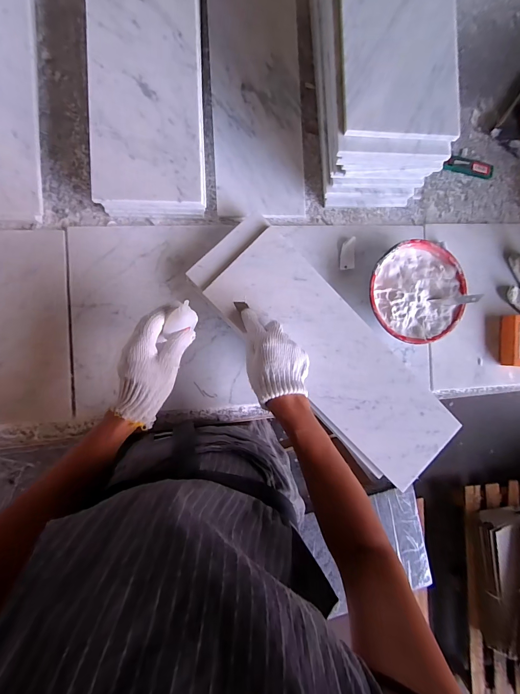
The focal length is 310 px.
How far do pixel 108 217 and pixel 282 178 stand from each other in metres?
0.302

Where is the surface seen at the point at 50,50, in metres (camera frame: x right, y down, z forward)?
(-0.344, -0.487, 0.507)

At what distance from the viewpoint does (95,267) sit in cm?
49.9

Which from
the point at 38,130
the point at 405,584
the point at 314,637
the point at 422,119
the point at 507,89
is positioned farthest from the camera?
the point at 507,89

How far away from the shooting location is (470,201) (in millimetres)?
589

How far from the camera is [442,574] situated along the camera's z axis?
137.2cm

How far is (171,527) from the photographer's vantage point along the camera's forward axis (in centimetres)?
22.9

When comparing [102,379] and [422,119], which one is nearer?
[422,119]

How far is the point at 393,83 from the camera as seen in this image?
39.2 centimetres

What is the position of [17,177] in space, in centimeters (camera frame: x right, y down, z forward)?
(-36.7, -25.7, 46.6)

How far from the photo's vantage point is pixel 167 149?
1.460 feet

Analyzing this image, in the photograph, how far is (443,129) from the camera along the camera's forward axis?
399mm

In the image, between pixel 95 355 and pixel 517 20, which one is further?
pixel 517 20

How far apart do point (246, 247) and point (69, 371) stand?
347 millimetres

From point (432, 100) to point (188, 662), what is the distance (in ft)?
1.960

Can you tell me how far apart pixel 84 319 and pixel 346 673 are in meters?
0.517

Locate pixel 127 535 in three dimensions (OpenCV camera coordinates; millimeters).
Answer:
(-97, 137, 225)

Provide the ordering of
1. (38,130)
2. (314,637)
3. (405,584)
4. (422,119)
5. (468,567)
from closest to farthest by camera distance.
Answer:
(314,637) < (405,584) < (422,119) < (38,130) < (468,567)

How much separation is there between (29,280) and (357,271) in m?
0.546

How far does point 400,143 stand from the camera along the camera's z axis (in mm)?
391

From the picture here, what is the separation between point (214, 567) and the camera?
0.663ft

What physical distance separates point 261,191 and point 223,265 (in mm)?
165
